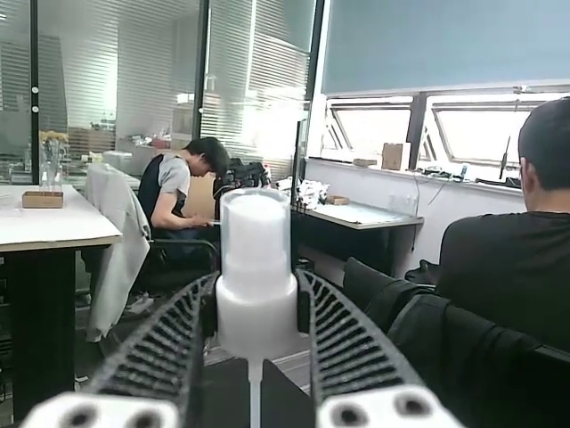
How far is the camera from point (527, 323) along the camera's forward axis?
674mm

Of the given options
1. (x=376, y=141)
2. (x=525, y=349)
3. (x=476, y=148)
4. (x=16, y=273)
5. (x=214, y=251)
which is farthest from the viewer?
(x=376, y=141)

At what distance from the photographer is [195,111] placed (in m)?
2.695

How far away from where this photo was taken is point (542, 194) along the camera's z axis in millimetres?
760

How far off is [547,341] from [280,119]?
2.672 meters

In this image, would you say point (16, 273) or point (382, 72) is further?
point (382, 72)

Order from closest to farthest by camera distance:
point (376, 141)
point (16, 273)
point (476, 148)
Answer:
point (16, 273) < point (476, 148) < point (376, 141)

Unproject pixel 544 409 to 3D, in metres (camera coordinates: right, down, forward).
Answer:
(0.402, 0.305, 0.608)

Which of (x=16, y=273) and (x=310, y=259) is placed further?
(x=310, y=259)

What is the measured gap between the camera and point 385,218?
7.694ft

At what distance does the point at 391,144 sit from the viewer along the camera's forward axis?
269.5 centimetres

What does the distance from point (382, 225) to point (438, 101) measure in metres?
0.855

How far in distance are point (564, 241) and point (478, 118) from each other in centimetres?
179.2

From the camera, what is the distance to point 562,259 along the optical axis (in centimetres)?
67.0

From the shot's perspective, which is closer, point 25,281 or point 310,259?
point 25,281

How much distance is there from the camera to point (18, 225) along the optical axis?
1.308 m

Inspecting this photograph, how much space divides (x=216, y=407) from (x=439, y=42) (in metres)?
2.395

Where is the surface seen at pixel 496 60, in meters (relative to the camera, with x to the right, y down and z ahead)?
(1.132, -0.773, 2.113)

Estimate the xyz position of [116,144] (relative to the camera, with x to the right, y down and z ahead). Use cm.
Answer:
(-98.7, -38.4, 244.5)

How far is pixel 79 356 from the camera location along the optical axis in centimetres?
173.7

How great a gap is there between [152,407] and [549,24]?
243.7 centimetres

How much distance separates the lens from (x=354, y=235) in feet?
8.320

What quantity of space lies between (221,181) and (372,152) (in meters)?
1.383
